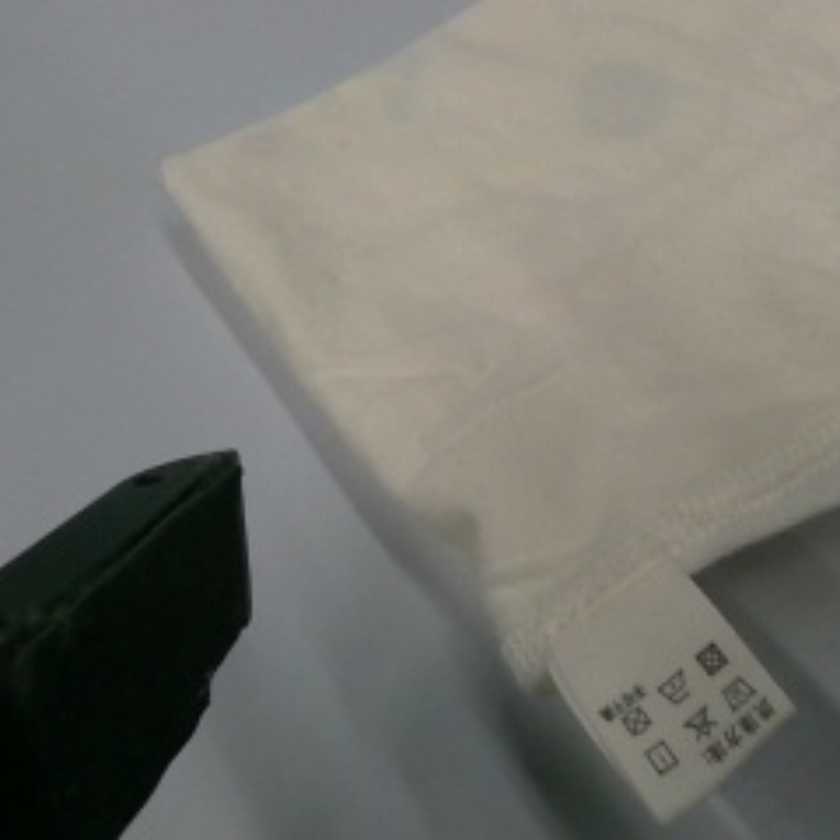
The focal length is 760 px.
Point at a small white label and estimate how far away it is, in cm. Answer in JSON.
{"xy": [673, 694], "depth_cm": 8.3}
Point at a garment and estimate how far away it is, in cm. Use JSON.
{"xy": [659, 253], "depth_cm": 13.6}
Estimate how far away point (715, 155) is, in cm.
14.9
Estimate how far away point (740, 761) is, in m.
0.080
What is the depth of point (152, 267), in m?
0.160
